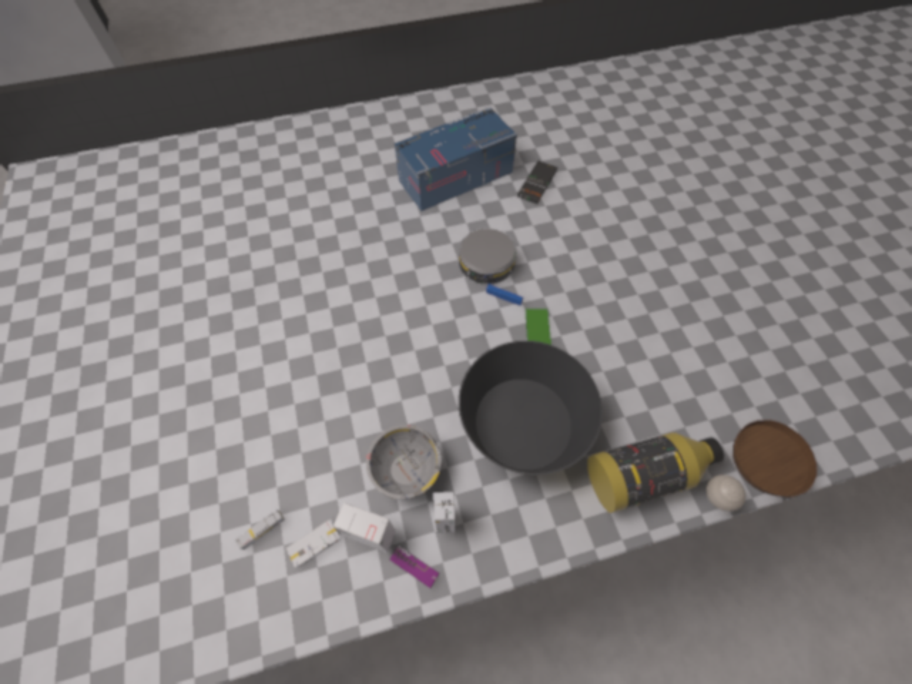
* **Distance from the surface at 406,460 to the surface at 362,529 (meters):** 0.115
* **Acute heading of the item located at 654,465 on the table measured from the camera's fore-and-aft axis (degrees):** 74
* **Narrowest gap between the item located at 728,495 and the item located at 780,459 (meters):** 0.019
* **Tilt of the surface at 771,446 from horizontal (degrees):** 0
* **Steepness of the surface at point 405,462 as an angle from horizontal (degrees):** 2
